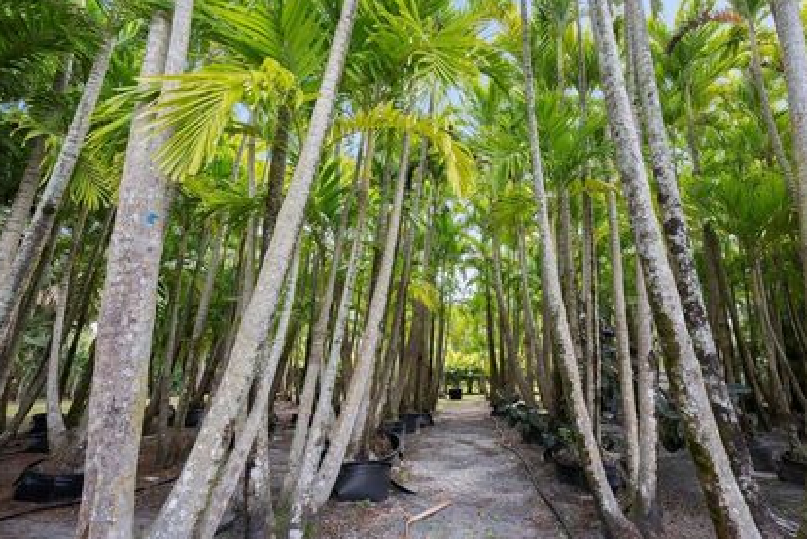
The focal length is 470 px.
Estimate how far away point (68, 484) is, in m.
4.451
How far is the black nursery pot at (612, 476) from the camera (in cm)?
481.2
